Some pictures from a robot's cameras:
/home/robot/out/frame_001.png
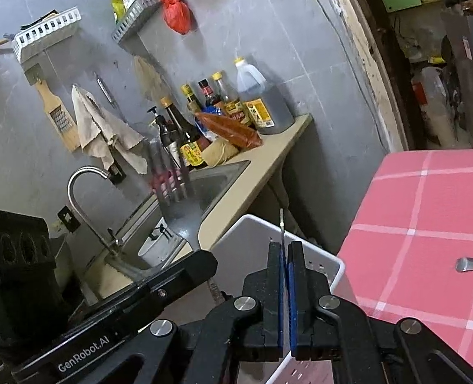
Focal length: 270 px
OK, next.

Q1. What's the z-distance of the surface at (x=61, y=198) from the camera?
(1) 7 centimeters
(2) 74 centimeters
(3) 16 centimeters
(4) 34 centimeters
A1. 2

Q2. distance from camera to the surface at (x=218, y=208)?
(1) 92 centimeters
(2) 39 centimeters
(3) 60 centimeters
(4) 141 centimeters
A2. 3

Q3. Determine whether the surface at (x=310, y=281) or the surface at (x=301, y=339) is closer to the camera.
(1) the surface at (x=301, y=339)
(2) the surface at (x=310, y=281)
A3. 1

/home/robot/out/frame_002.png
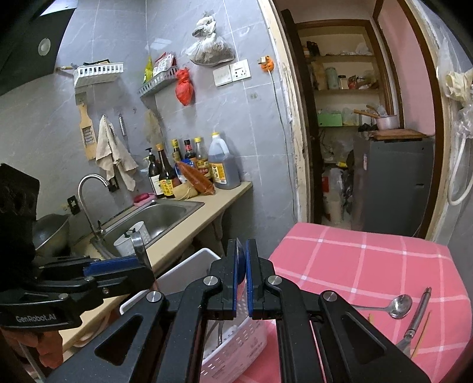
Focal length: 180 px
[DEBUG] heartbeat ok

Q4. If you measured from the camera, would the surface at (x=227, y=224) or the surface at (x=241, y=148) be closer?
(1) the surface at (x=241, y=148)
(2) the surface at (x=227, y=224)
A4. 1

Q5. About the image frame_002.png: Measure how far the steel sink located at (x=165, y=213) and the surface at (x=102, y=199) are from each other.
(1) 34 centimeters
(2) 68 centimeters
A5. 1

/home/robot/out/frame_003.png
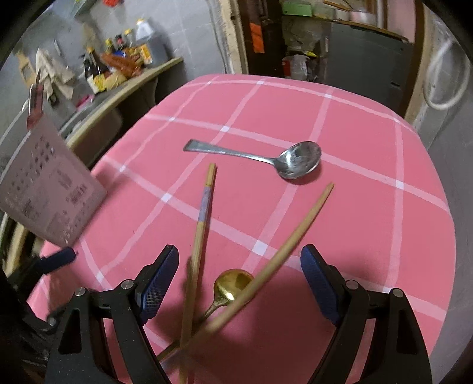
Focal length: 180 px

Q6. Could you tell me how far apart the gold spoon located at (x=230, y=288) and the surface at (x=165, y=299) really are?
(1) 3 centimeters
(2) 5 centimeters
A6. 2

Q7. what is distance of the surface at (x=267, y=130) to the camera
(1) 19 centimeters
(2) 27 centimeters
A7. 1

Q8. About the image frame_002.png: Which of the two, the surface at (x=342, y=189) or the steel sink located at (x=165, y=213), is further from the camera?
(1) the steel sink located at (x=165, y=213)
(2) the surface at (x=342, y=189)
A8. 2

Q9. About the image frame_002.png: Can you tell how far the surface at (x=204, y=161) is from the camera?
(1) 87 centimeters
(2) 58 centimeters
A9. 1

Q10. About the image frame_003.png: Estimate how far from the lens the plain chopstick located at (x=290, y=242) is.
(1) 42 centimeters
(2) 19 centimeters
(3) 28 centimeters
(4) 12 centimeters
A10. 4

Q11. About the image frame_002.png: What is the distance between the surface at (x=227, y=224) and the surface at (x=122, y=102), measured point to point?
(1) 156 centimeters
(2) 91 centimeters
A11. 2

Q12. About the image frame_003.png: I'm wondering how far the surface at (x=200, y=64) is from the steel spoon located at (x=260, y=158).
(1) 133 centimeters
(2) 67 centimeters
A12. 2

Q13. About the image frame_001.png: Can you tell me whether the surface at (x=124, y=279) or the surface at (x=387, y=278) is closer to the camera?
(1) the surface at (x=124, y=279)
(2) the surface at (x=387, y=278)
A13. 2

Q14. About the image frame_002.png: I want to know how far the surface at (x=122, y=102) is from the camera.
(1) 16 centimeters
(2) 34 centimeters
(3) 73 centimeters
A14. 3

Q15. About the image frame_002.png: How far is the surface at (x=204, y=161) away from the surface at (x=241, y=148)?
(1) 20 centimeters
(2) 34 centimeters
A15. 1

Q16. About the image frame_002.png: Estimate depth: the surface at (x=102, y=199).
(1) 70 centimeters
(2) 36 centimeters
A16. 1

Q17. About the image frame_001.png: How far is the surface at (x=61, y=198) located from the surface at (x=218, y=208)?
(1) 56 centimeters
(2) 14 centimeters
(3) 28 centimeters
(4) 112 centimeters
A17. 1

